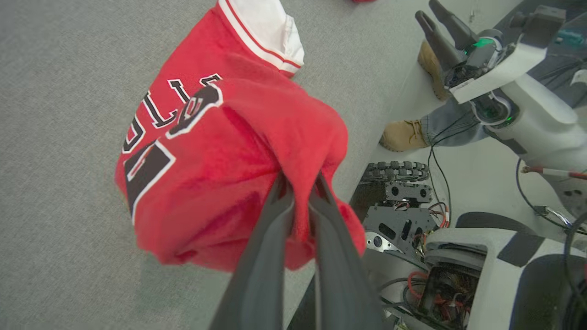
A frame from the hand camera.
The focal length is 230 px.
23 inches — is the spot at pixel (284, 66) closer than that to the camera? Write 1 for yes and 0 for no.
1
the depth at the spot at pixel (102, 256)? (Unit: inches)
8.0
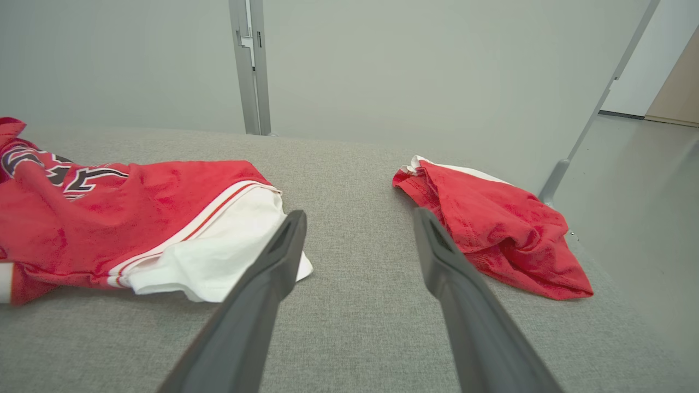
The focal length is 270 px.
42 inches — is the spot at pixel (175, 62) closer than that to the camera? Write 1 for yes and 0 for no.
1
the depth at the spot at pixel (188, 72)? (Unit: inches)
27.2
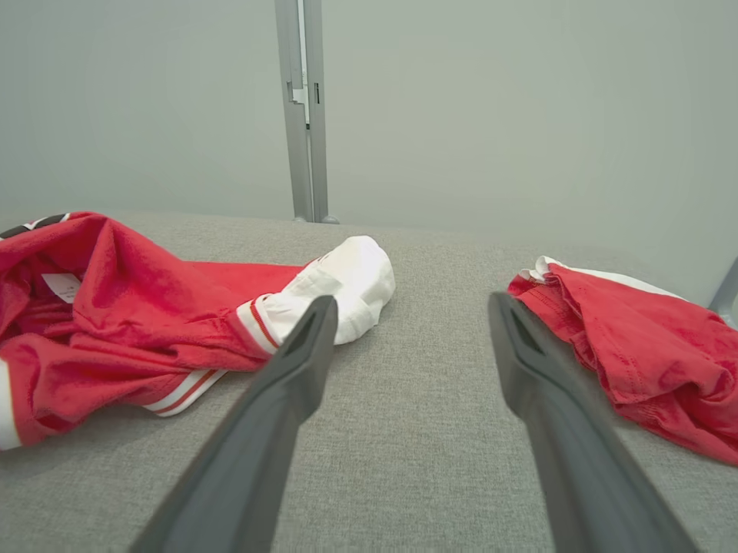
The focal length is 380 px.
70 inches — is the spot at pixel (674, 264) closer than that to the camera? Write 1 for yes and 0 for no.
1
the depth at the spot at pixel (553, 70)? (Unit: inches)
25.3
